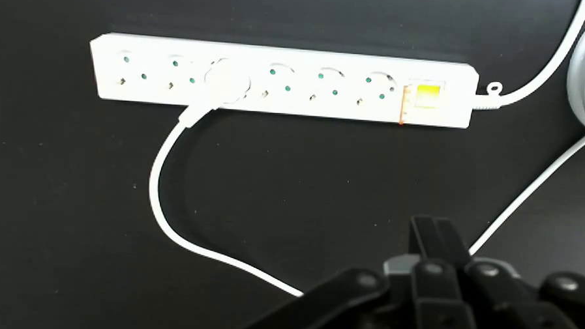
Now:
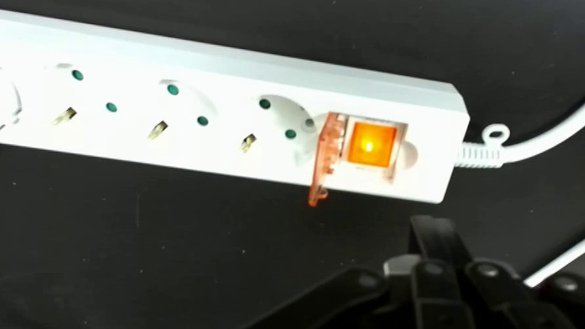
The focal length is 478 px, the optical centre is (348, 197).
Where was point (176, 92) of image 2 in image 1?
[322, 77]
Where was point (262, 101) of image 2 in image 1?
[367, 78]
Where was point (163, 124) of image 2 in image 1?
[313, 96]
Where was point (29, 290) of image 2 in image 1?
[214, 218]
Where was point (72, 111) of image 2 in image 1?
[266, 92]
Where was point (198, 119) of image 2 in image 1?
[333, 91]
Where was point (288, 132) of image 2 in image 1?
[381, 95]
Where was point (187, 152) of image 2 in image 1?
[328, 109]
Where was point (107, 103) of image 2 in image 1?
[286, 86]
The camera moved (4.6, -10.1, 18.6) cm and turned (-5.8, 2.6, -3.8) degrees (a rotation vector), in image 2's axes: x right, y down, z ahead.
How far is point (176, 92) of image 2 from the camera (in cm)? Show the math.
In image 1: (322, 77)
Lens distortion: small
Without the rotation = (322, 77) rotated by (5.8, -2.6, 3.8) degrees = (309, 21)
Disparity in x = 309 - 176 = 133 px
Pixels from centre = 309 - 348 = -39 px
Depth = (focal length * move right - pixels from centre * move ahead) / disparity = (478 * 4.6 - (-39) * 18.6) / 133 = (2198.8 - (-725.4)) / 133 = 2924.2 / 133 = 22.0 cm
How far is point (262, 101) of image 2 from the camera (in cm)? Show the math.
In image 1: (367, 78)
Lens distortion: small
Without the rotation = (367, 78) rotated by (5.8, -2.6, 3.8) degrees = (355, 26)
Disparity in x = 355 - 262 = 93 px
Pixels from centre = 355 - 348 = 7 px
Depth = (focal length * move right - pixels from centre * move ahead) / disparity = (478 * 4.6 - 7 * 18.6) / 93 = (2198.8 - 130.2) / 93 = 2068.6 / 93 = 22.2 cm
